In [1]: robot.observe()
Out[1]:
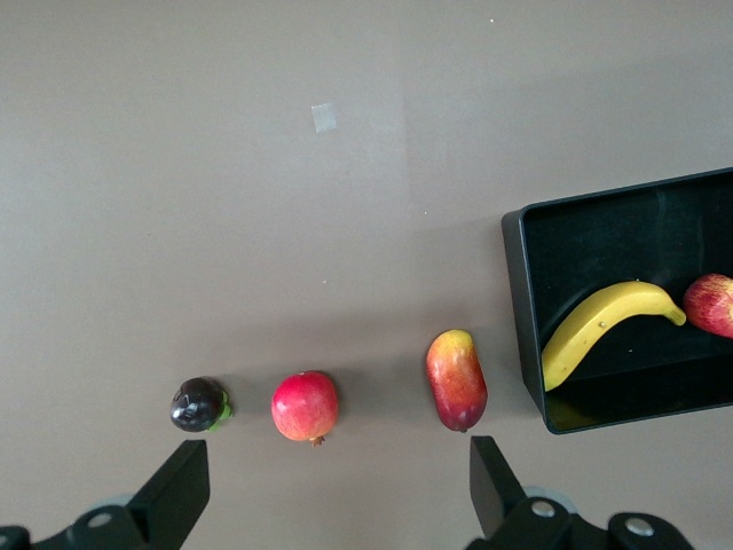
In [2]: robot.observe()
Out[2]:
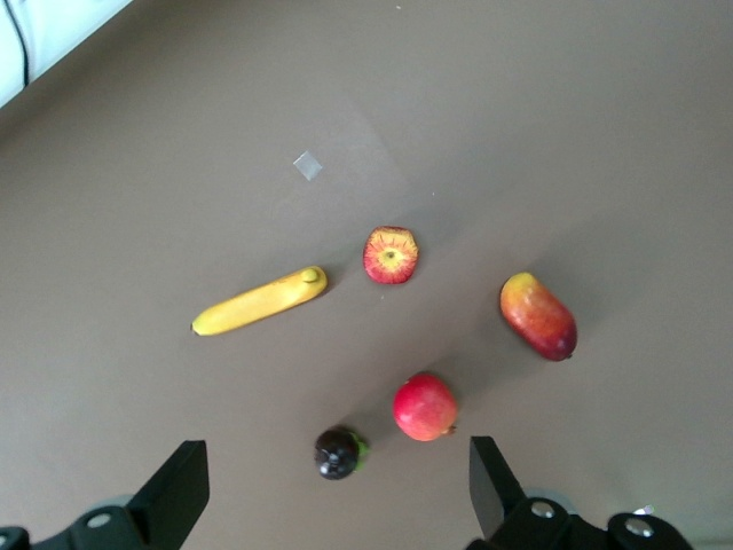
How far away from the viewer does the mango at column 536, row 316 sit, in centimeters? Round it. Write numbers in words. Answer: fifty-three centimetres
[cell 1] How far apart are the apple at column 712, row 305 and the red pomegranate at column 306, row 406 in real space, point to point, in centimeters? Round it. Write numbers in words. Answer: forty-six centimetres
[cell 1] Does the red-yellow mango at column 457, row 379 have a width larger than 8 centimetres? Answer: no
